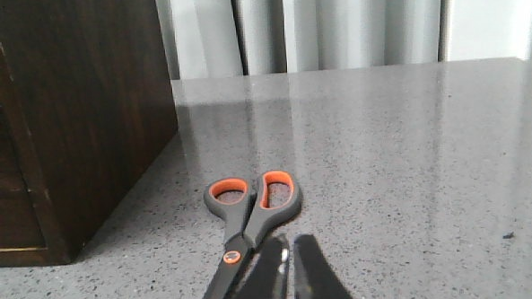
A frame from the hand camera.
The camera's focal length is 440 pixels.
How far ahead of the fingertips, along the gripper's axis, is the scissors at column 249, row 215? 191 mm.
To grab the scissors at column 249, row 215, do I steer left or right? Left.
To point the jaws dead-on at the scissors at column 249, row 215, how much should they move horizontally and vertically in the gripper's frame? Left 28 mm, down 92 mm.
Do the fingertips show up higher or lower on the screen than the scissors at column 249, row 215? Lower.
